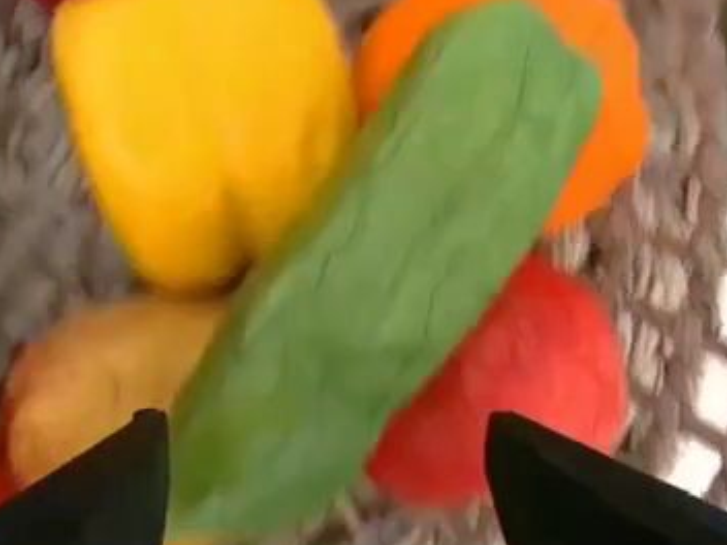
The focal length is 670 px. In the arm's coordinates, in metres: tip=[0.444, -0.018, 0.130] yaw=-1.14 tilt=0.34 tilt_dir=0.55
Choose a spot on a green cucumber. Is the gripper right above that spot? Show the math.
Green cucumber: pixel (358, 306)
Where the gripper would land: (331, 409)
Offset right in the image ≈ 0.004 m
Offset up in the image ≈ 0.021 m
Image right, in the arm's axes = (cos(yaw), sin(yaw)) = (cos(-1.14), sin(-1.14)) = (0.418, -0.909)
Image up, in the arm's axes = (-sin(yaw), cos(yaw)) = (0.909, 0.418)
Move = offset right · image right + offset up · image up = 0.004 · (0.418, -0.909) + 0.021 · (0.909, 0.418) = (0.021, 0.005) m
New position = tip + move = (0.444, -0.018) + (0.021, 0.005) = (0.465, -0.013) m
Distance to move = √(0.021² + 0.005²) = 0.022 m
Lined up (within 0.02 m)? 0.022 ≥ 0.02, so no
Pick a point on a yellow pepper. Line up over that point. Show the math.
Yellow pepper: pixel (203, 71)
Where the gripper would land: (331, 409)
Offset right in the image ≈ -0.029 m
Offset up in the image ≈ 0.074 m
Image right, in the arm's axes = (cos(yaw), sin(yaw)) = (cos(-1.14), sin(-1.14)) = (0.418, -0.909)
Image up, in the arm's axes = (-sin(yaw), cos(yaw)) = (0.909, 0.418)
Move = offset right · image right + offset up · image up = -0.029 · (0.418, -0.909) + 0.074 · (0.909, 0.418) = (0.055, 0.057) m
New position = tip + move = (0.444, -0.018) + (0.055, 0.057) = (0.499, 0.039) m
Distance to move = √(0.055² + 0.057²) = 0.079 m
Already lined up (within 0.02 m)? 0.079 ≥ 0.02, so no
